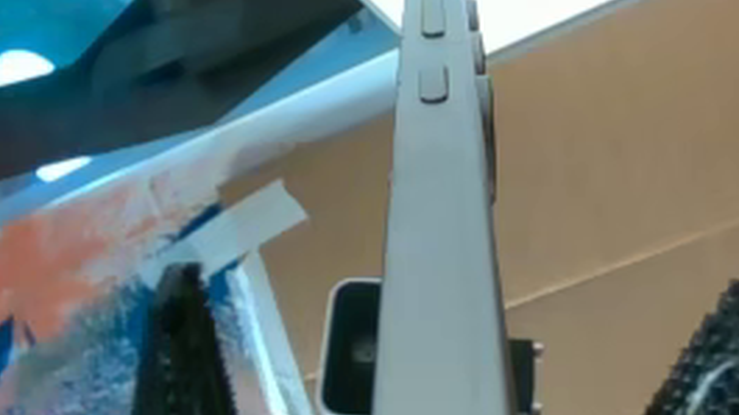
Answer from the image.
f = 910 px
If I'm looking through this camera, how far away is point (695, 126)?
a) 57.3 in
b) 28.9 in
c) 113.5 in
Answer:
b
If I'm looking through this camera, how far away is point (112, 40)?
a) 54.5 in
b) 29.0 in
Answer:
b
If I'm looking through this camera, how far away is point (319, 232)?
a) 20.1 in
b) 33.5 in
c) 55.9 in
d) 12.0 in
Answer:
b
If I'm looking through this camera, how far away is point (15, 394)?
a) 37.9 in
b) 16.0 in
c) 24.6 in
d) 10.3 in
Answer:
a
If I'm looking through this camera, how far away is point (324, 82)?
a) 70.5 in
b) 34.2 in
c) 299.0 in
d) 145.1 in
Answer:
b
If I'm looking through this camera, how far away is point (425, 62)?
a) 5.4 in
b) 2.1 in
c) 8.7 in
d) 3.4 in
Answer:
a
